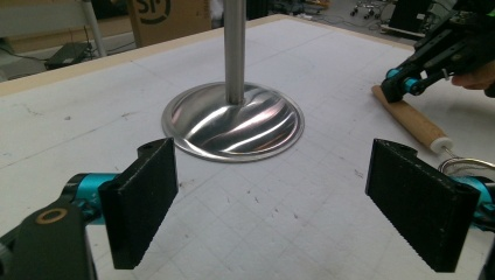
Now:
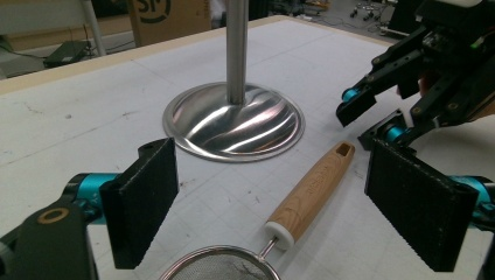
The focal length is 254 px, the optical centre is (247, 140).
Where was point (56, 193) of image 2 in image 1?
[55, 194]
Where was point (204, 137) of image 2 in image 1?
[204, 137]
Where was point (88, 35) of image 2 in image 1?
[88, 37]
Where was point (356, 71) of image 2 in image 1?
[357, 70]
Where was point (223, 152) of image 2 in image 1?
[222, 152]
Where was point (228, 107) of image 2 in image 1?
[227, 107]
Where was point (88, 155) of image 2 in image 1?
[87, 156]
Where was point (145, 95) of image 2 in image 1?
[144, 95]
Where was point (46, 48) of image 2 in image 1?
[47, 50]
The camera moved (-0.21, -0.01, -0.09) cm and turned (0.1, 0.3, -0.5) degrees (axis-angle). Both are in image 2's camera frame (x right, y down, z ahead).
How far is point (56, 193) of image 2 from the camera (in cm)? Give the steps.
Match in image 1: (55, 194)
Lens distortion: small
Corrected for the turn = (55, 194) rotated by (-0.1, -0.3, 0.5) degrees = (52, 193)
Parallax in x = 52 - 56 = -4 px, too small to triangulate
Estimated depth ≈ 18.3 cm
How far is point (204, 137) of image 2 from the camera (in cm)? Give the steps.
Match in image 1: (204, 137)
Lens distortion: small
Corrected for the turn = (204, 137) rotated by (-0.1, -0.3, 0.5) degrees = (203, 137)
Parallax in x = 203 - 204 = -1 px, too small to triangulate
Estimated depth ≈ 23.4 cm
